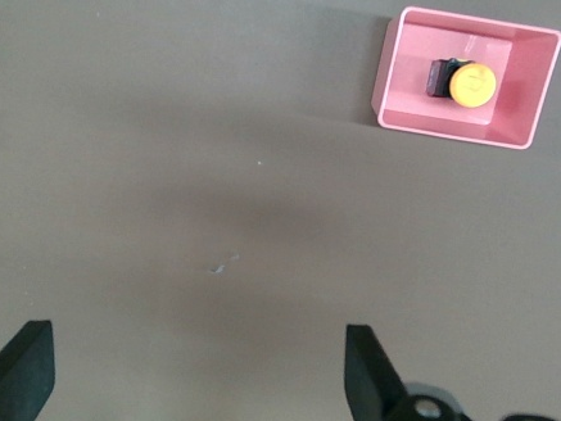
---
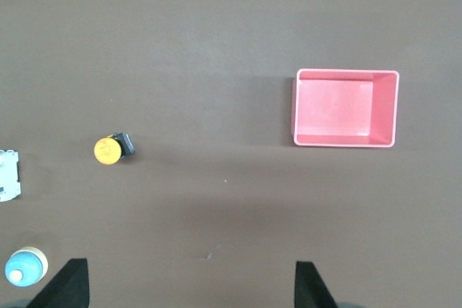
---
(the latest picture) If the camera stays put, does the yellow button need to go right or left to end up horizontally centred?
right
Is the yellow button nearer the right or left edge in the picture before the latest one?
right
